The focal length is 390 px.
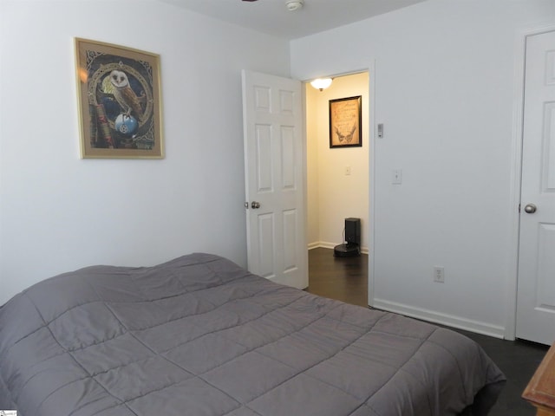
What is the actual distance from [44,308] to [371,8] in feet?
9.75

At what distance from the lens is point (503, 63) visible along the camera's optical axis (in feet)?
8.70

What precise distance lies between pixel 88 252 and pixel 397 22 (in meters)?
2.84

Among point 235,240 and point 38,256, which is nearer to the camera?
point 38,256

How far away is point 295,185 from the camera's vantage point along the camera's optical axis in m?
3.75

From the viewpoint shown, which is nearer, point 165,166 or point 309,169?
point 165,166

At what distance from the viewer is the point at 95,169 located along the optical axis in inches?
99.6

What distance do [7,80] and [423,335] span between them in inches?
98.8

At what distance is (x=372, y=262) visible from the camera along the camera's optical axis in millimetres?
3418

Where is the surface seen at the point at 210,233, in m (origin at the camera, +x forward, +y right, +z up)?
(3.22, -0.56, -0.21)

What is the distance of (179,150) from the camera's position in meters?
2.97

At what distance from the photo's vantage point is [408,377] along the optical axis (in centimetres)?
138

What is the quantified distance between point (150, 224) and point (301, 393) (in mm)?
1902

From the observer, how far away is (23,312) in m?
1.88

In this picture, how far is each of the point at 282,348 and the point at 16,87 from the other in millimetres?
2029

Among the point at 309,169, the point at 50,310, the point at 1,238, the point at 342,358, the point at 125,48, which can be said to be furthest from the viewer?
the point at 309,169

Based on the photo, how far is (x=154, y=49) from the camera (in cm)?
279

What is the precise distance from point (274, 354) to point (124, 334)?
2.34 feet

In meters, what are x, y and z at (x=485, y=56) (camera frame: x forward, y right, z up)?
(2.72, 1.45, 1.05)

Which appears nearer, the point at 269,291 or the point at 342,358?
the point at 342,358

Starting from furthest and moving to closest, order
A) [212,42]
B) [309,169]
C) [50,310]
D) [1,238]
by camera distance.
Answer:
[309,169]
[212,42]
[1,238]
[50,310]

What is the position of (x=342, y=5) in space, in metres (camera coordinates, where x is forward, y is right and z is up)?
(2.96, 0.49, 1.54)

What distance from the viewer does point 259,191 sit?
11.2 feet
